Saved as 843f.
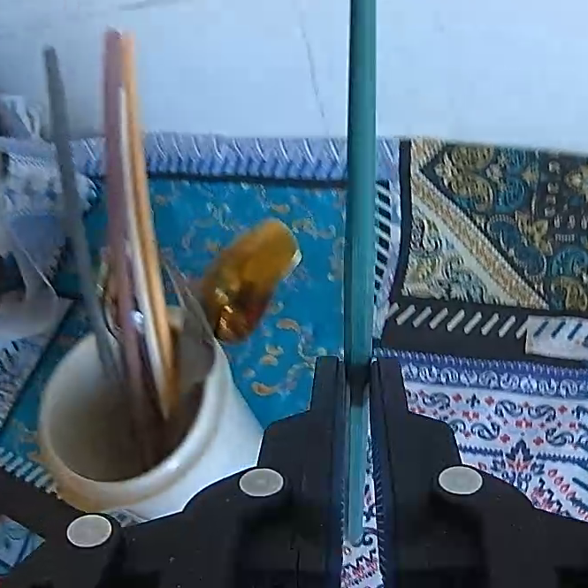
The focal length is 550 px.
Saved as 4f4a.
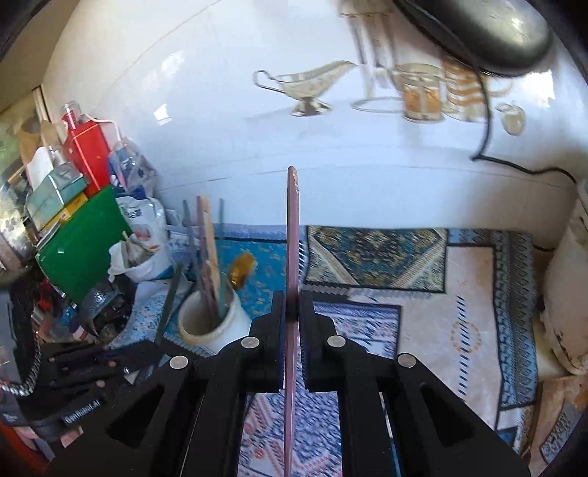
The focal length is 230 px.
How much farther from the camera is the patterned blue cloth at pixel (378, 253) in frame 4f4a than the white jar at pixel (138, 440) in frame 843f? 0.113 metres
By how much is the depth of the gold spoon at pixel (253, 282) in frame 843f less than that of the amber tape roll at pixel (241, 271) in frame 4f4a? 0.068 metres
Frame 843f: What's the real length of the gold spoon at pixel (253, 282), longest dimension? about 0.045 metres
